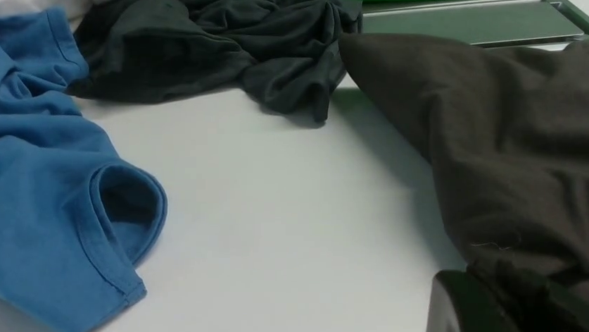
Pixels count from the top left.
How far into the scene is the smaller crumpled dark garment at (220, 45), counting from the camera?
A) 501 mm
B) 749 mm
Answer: A)
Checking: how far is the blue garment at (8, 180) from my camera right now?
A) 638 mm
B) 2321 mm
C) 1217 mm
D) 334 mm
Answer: D)
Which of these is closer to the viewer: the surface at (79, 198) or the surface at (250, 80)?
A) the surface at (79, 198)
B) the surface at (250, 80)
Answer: A)
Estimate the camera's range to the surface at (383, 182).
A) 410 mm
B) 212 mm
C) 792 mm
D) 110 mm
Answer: A)
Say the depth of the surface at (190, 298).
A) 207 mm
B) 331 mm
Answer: B)
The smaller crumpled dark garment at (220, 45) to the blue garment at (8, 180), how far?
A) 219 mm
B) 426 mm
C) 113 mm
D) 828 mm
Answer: A)
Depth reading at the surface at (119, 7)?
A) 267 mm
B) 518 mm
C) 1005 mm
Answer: B)
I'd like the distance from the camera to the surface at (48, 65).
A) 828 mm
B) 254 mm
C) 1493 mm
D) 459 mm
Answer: D)
